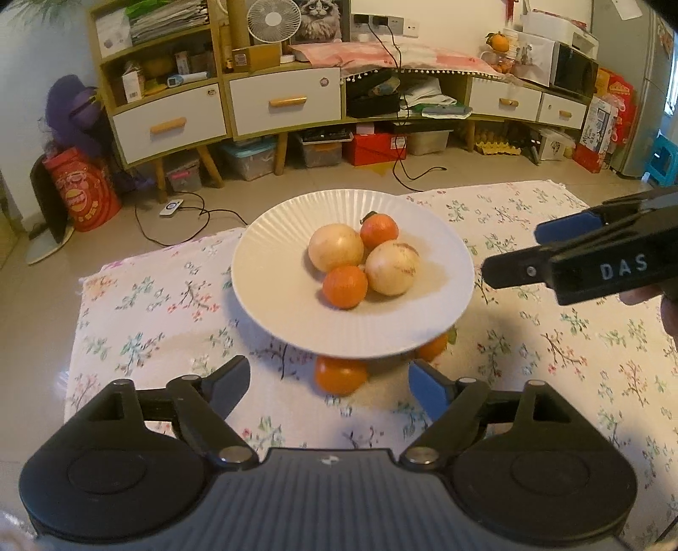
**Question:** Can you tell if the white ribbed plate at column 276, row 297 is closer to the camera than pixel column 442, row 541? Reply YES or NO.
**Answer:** NO

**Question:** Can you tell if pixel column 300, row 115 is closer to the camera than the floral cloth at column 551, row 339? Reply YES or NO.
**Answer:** NO

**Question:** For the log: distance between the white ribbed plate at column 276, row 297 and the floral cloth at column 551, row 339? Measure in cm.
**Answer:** About 25.3 centimeters

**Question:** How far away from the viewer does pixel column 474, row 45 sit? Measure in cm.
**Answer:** About 104.6 centimeters

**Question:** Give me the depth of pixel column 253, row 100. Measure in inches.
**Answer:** About 33.0 inches

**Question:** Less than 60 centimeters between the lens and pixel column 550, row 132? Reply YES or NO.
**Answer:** NO

